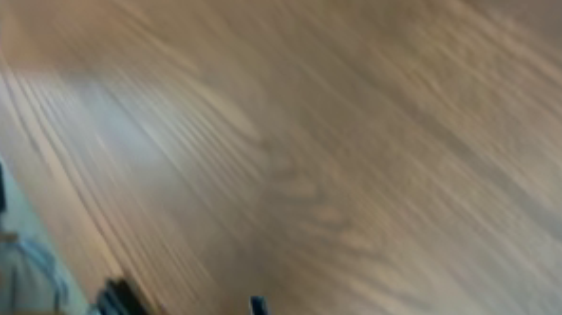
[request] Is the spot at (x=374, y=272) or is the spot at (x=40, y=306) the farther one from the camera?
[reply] the spot at (x=40, y=306)
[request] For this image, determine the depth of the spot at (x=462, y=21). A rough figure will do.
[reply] 393 millimetres
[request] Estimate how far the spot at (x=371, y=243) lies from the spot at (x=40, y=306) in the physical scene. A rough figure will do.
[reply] 2027 millimetres
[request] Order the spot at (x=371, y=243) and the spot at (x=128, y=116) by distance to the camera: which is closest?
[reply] the spot at (x=371, y=243)
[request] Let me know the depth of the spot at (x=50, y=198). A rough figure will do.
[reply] 672 millimetres
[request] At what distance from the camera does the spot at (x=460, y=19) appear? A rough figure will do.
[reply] 394 millimetres
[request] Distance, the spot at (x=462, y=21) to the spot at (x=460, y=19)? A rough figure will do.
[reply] 2 millimetres
